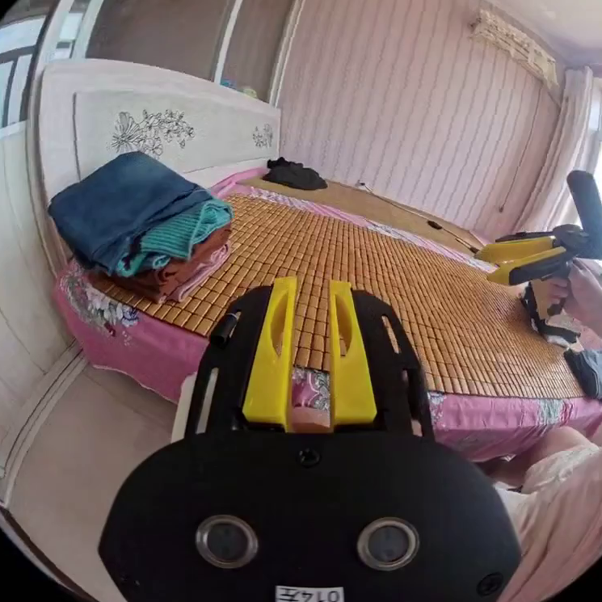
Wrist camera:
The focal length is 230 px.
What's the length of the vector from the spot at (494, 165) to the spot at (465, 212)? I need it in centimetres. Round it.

80 centimeters

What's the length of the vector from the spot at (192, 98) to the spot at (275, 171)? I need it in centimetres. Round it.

113 centimeters

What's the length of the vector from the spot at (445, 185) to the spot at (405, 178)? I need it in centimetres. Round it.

57 centimeters

